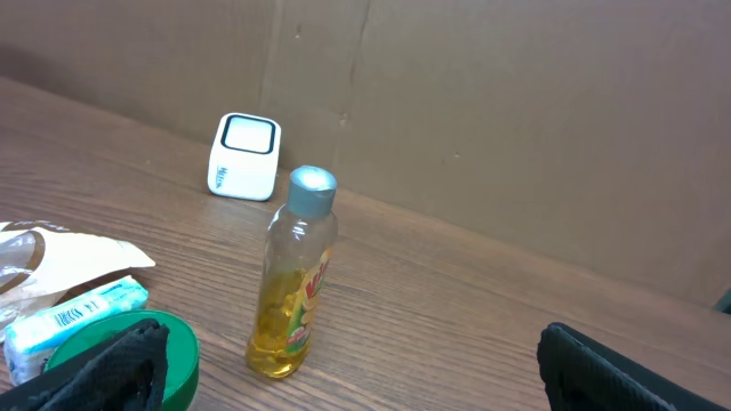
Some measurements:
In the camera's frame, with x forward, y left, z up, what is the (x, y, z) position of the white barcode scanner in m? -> [0.512, 0.162, 0.071]
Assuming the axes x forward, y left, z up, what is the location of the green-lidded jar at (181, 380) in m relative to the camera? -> [0.180, 0.089, -0.087]
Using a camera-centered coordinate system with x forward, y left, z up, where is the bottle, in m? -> [0.239, 0.038, -0.015]
